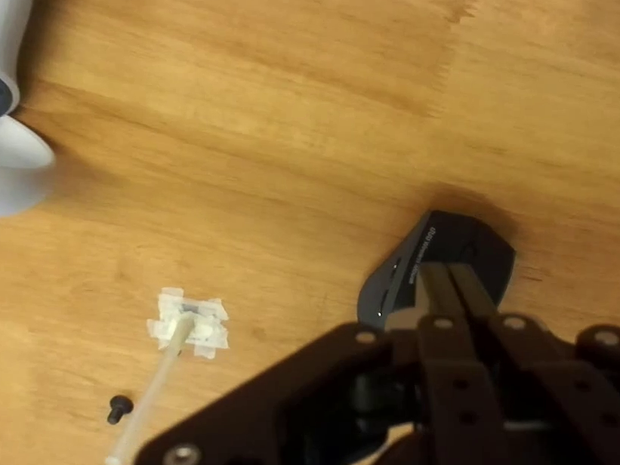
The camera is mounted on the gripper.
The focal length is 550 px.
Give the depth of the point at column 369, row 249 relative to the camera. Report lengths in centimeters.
The distance from the camera to the point at column 369, row 249 is 30.1 cm.
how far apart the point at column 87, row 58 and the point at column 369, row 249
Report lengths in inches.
The direct distance between the point at column 87, row 58 and the point at column 369, row 249 works out to 6.7 in.
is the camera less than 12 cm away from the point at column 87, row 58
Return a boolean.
false
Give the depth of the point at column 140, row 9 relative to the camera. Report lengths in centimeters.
The point at column 140, row 9 appears at a camera distance of 26.5 cm.
